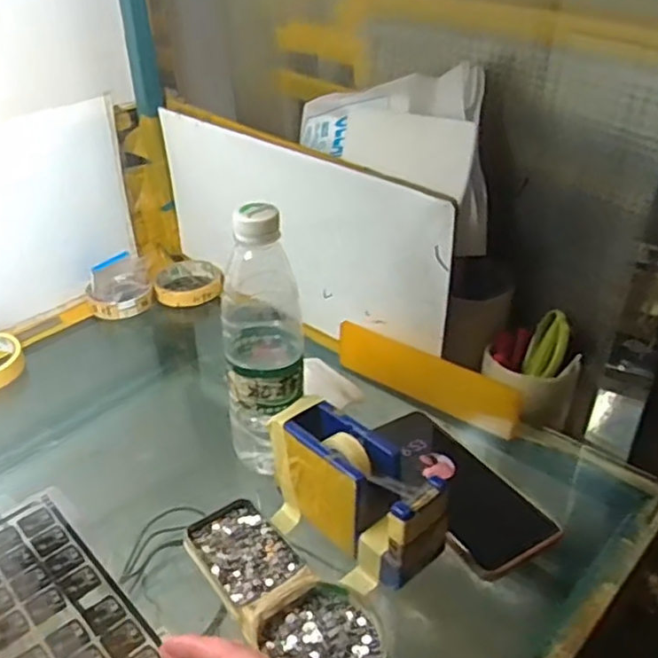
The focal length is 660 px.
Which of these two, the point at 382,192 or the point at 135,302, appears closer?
the point at 382,192

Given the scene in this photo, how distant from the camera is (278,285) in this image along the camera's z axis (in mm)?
484

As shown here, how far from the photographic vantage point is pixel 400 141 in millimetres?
669

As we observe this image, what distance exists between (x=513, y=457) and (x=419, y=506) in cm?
23.3

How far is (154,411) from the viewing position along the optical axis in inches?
38.08

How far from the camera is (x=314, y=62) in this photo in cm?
81.6

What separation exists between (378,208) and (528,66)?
17.7 cm

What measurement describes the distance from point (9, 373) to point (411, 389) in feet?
1.409

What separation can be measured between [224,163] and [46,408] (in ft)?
1.299

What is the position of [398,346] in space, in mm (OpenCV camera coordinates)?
(66, 17, 647)

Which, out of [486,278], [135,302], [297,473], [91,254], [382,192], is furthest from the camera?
[91,254]

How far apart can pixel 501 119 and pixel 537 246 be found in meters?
0.128

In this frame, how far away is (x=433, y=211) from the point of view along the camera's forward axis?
1.824ft

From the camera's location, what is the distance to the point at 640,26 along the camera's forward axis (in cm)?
52.5

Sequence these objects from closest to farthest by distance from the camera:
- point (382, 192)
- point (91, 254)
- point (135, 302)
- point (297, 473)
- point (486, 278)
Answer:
point (297, 473) → point (382, 192) → point (486, 278) → point (135, 302) → point (91, 254)

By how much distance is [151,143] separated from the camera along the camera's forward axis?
0.819 m

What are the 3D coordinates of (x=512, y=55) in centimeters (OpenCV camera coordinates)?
(16.1, -24.4, 60.8)

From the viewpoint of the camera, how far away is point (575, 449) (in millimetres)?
601

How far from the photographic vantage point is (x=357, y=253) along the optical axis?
25.86 inches

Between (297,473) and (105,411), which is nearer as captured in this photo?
(297,473)

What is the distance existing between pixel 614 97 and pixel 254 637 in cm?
48.9

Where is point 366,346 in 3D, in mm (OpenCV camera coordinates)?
(37, 17, 666)

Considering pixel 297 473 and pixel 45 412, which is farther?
pixel 45 412
